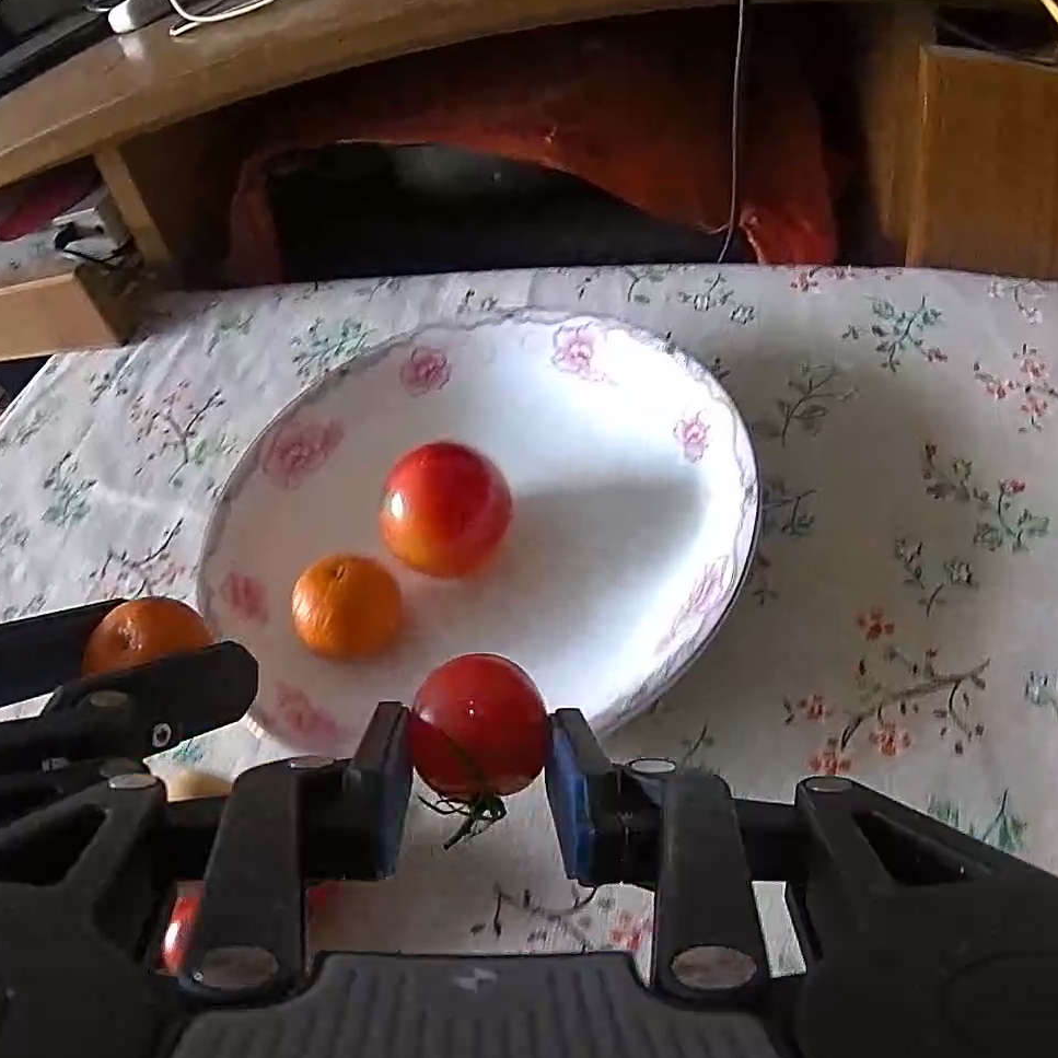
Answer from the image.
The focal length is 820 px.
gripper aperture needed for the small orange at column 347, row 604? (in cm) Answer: I'd estimate 3.6 centimeters.
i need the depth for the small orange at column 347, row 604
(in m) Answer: Approximately 0.243 meters.
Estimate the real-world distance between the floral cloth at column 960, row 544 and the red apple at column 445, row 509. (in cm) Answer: approx 16.3 centimeters
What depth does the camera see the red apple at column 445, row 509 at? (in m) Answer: 0.243 meters, roughly.
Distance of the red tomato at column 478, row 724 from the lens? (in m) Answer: Its depth is about 0.135 meters.
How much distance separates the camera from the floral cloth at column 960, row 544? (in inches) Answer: 8.8 inches, roughly.
